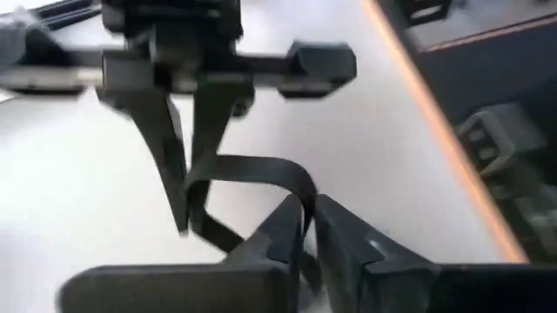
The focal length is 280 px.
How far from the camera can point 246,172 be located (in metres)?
0.114

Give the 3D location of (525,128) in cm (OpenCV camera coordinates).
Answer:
(18.2, -2.3, 20.7)

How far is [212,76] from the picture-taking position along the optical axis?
137 millimetres

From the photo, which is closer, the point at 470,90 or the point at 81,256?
the point at 81,256

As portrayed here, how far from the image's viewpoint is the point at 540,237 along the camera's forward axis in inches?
8.51

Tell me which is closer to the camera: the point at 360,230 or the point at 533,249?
the point at 360,230

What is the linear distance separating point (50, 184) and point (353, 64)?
1.223ft

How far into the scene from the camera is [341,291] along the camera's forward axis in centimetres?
7.1

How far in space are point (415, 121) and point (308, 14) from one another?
8.98 inches

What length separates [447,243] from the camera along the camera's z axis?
0.749 feet

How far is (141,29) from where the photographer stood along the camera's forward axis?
12.9 cm

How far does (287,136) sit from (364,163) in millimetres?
85

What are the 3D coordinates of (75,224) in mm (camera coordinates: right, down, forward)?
(-221, 70, 299)

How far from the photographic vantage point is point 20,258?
290 millimetres

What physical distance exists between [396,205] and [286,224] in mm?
200

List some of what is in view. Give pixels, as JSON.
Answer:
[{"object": "black rubber band", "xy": [262, 165]}]

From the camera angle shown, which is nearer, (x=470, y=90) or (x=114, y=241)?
(x=114, y=241)

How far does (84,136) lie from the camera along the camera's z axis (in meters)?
0.361
